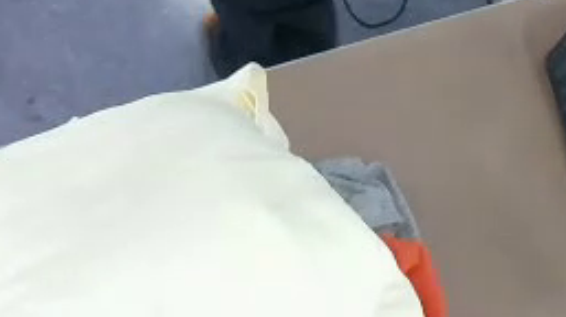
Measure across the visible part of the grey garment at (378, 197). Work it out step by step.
Physical size: about 9.1 cm
Edge pixels: (343, 159), (416, 239)
Apparent size = sqrt((416 - 343)^2 + (239 - 159)^2) = 108 px
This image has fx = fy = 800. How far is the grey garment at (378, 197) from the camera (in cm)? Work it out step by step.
Depth = focal length * physical size / apparent size = 800 * 9.1 / 108 = 67.4 cm
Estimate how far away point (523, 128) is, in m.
0.68
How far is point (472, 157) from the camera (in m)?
0.68
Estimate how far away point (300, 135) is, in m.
0.67
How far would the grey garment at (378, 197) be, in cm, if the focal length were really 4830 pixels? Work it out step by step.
Depth = focal length * physical size / apparent size = 4830 * 9.1 / 108 = 407.0 cm
